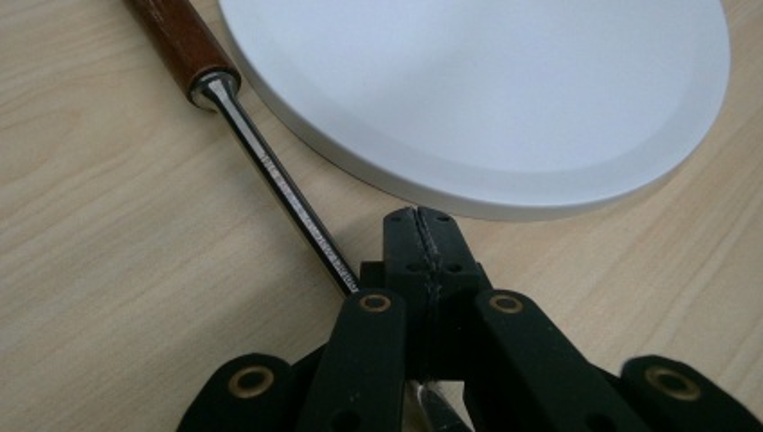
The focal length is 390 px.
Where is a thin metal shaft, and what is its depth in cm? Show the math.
Pixel: (213, 94)
Edge pixels: (204, 78), (337, 248)
Size in the image = √((337 − 204)² + (248 − 78)²) = 216 px
True size ≈ 6.6 cm
Distance from the camera = focal length × true size / size in the image = 390 × 6.6 / 216 = 11.9 cm
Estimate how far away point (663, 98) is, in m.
0.149
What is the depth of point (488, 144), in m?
0.129
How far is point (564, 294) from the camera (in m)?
0.125
